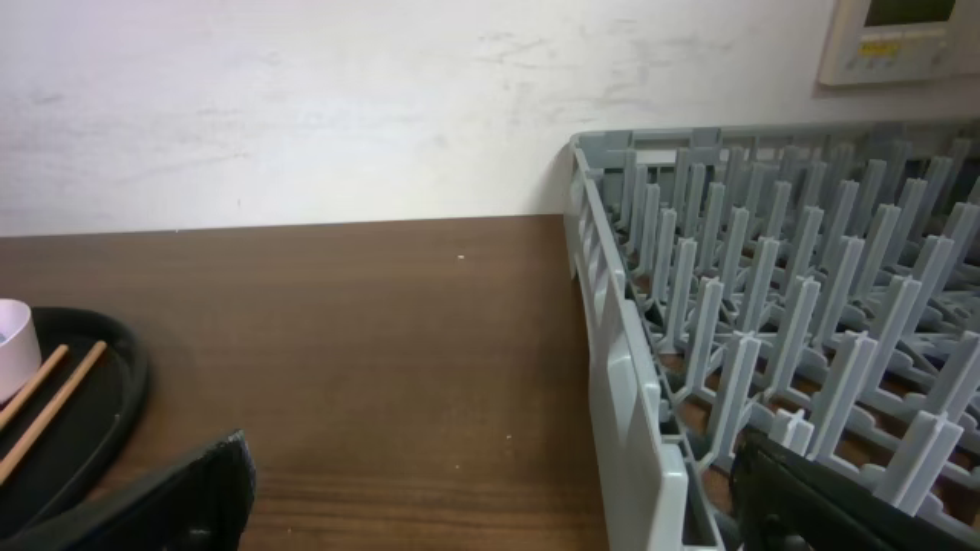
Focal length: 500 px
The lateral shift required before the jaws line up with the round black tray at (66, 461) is 26.6 cm to the left.
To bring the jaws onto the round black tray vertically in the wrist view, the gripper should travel 16.6 cm down.
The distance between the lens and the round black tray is 31.1 cm.
